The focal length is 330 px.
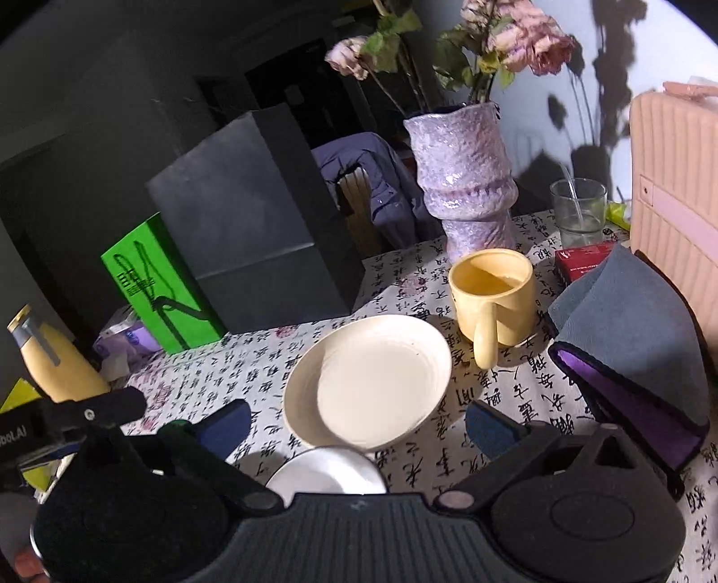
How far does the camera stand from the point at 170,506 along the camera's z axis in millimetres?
47

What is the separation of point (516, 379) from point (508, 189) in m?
0.253

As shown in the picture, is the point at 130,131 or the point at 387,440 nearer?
the point at 387,440

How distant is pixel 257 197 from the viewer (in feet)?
1.365

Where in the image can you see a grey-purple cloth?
(628, 350)

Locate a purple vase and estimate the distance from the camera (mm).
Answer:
[462, 175], 376 mm

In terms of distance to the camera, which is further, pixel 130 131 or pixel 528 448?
pixel 130 131

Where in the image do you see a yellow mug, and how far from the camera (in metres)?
(491, 298), 0.314 metres

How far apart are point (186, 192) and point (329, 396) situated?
37.4 cm

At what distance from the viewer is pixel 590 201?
335mm

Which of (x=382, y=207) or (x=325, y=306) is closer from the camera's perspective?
(x=325, y=306)

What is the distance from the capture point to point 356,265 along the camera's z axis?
0.571 meters

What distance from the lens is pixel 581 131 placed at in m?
0.527

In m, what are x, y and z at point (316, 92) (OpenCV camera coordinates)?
(-0.581, -3.096, 3.645)

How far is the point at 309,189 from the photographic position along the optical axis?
0.452 meters

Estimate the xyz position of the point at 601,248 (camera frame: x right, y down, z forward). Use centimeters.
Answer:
(33.1, -10.4, 36.1)

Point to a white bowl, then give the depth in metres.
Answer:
(325, 472), 0.273 metres

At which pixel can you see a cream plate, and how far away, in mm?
(372, 381), 396 mm

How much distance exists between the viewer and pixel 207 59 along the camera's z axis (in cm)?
272.8

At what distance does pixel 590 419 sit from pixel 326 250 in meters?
0.399

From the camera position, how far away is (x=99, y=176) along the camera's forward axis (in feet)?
7.292

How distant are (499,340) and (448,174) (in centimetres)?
21.5
